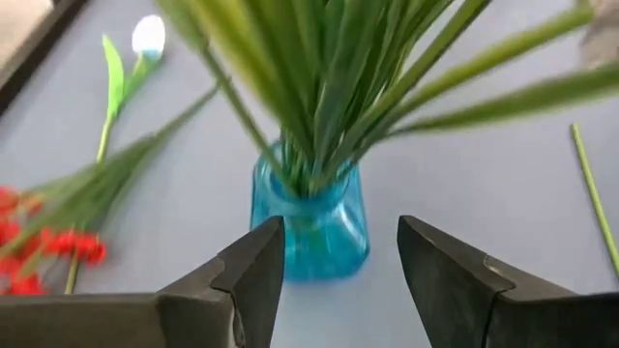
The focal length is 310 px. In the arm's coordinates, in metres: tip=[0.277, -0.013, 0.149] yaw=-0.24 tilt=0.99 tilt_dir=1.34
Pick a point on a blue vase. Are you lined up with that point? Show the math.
Blue vase: at (327, 242)
Spot straight below the gripper: (330, 323)
Gap right in the picture ~ -0.003 m
Gap up in the picture ~ 0.024 m
Picture right, in the arm's axes = (cos(yaw), sin(yaw)) = (cos(-0.24), sin(-0.24)) = (0.971, -0.238)
Picture up, in the arm's axes = (-sin(yaw), cos(yaw)) = (0.238, 0.971)
Move = gap right * picture right + gap up * picture up = -0.003 * (0.971, -0.238) + 0.024 * (0.238, 0.971) = (0.003, 0.024) m
Goal = tip + move = (0.277, -0.013) + (0.003, 0.024) = (0.280, 0.011) m
Length of the move = sqrt(0.003**2 + 0.024**2) = 0.024 m
Lined up (within 0.02 m)? 0.024 >= 0.02, so no
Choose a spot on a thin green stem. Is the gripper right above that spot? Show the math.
Thin green stem: at (603, 221)
Spot straight below the gripper: (330, 323)
Gap right in the picture ~ 0.232 m
Gap up in the picture ~ 0.076 m
Picture right, in the arm's axes = (cos(yaw), sin(yaw)) = (cos(-0.24), sin(-0.24)) = (0.971, -0.238)
Picture up, in the arm's axes = (-sin(yaw), cos(yaw)) = (0.238, 0.971)
Move = gap right * picture right + gap up * picture up = 0.232 * (0.971, -0.238) + 0.076 * (0.238, 0.971) = (0.243, 0.019) m
Goal = tip + move = (0.277, -0.013) + (0.243, 0.019) = (0.520, 0.006) m
Length of the move = sqrt(0.243**2 + 0.019**2) = 0.244 m
Lined up (within 0.02 m)? 0.244 >= 0.02, so no
